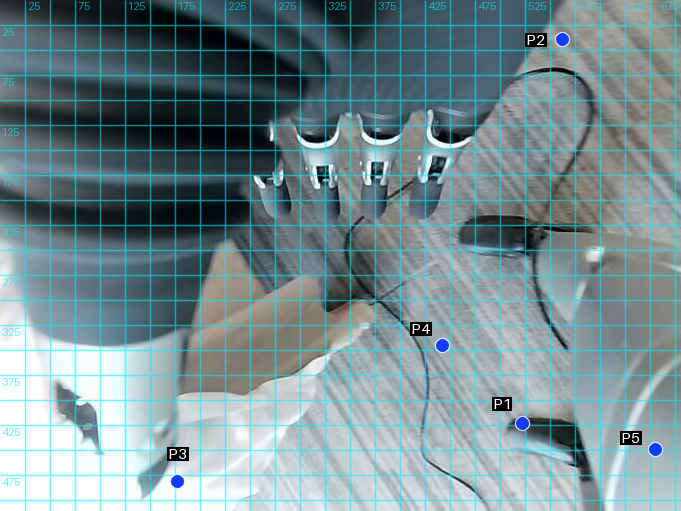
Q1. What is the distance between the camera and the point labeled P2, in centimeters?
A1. Close to 53.0 cm.

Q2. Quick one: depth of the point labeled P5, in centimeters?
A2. Around 16.7 cm.

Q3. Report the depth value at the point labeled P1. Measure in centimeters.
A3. It's about 63.1 cm away.

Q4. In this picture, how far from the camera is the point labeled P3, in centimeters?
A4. Looks like 32.3 cm.

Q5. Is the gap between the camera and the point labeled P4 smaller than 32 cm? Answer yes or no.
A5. no

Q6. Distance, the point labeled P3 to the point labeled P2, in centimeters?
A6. Estimated: 79.7 cm.

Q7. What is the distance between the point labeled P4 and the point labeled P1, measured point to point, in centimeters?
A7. Around 19.8 cm.

